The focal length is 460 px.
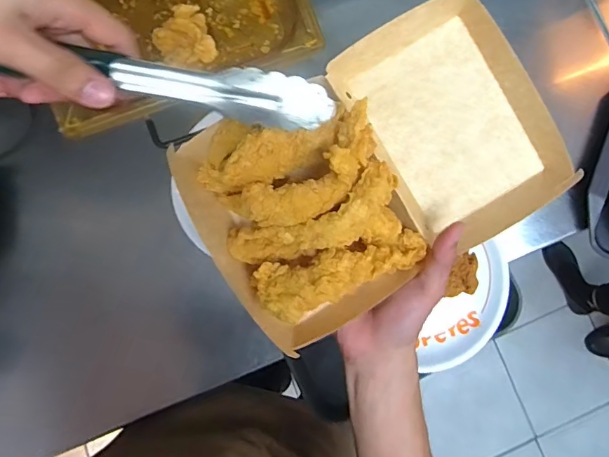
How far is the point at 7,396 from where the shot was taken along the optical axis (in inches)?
26.78

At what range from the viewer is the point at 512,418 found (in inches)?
53.29

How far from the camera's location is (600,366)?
1311 millimetres

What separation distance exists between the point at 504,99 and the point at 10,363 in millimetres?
678

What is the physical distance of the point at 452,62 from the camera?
0.36 m

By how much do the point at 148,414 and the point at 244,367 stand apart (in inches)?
5.61

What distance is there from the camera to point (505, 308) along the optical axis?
0.56 meters

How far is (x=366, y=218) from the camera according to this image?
33.1cm

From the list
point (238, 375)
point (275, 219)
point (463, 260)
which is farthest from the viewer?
point (238, 375)

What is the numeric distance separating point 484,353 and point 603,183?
3.102 ft

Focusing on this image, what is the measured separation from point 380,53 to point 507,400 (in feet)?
4.26

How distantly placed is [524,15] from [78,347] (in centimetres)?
82.9

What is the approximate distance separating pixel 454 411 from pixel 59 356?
1104 mm

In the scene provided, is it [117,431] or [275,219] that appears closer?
[275,219]

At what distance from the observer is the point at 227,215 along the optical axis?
38.1 cm

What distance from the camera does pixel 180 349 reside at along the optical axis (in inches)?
26.56

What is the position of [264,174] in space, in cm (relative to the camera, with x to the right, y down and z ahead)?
(-2.6, -3.9, 32.9)

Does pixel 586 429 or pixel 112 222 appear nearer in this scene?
pixel 112 222

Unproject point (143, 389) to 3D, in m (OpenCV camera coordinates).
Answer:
(-0.200, 0.202, 0.680)

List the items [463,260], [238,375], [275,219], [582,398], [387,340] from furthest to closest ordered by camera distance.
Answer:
[582,398] > [238,375] > [463,260] > [387,340] > [275,219]

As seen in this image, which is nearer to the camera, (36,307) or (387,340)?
(387,340)

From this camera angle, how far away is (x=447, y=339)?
584 millimetres

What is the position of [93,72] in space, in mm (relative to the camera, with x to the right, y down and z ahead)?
(-117, -90, 275)
